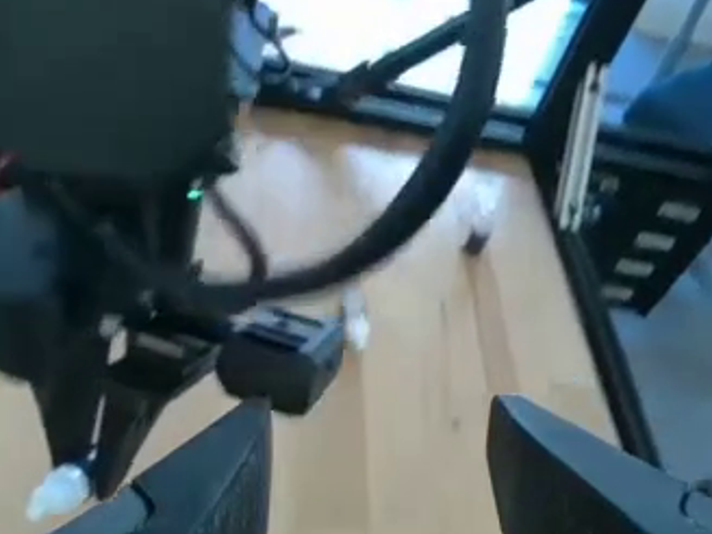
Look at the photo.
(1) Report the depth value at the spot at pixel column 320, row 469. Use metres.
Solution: about 0.432 m
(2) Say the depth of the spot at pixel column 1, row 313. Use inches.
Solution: about 7.4 in
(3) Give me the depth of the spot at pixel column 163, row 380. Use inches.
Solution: about 10.1 in
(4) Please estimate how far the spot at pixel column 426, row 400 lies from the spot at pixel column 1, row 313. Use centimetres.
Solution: about 35.0 cm
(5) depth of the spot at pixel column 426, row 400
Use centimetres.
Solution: about 49.5 cm
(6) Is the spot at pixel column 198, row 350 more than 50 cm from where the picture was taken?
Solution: no
